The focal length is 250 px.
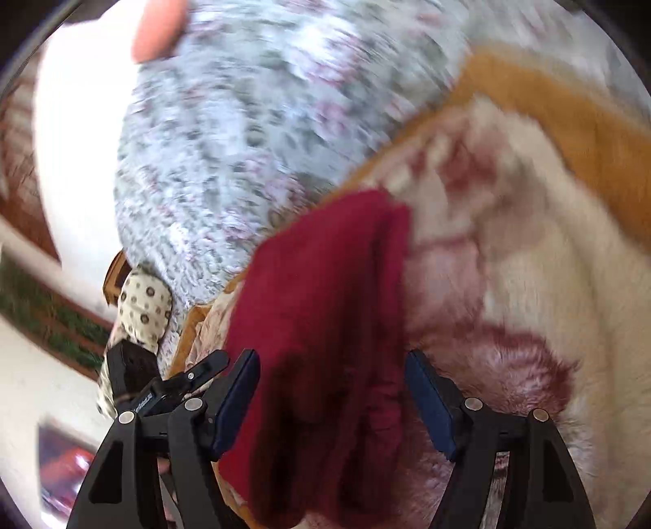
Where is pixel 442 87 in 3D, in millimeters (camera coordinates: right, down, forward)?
(141, -245, 209)

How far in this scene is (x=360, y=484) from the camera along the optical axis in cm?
9.8

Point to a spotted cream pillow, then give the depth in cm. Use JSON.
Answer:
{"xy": [142, 301], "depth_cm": 67.7}

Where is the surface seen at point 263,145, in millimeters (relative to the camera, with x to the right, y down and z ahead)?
(-104, -234, 354)

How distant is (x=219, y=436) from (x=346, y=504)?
0.282 feet

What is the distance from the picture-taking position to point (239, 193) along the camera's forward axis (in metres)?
0.43

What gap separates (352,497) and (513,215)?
0.17m

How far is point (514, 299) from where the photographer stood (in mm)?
89

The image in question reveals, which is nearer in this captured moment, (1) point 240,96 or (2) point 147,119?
(1) point 240,96

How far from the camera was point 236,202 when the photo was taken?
0.45 metres

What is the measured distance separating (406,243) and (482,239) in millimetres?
56

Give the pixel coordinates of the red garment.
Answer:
(325, 326)

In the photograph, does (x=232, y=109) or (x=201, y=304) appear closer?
(x=232, y=109)

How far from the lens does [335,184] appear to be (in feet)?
1.20

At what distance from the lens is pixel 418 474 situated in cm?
8.4

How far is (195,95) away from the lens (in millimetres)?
322

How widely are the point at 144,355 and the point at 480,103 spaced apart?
449mm

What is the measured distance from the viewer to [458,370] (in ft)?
0.32

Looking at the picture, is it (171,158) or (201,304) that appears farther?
(201,304)
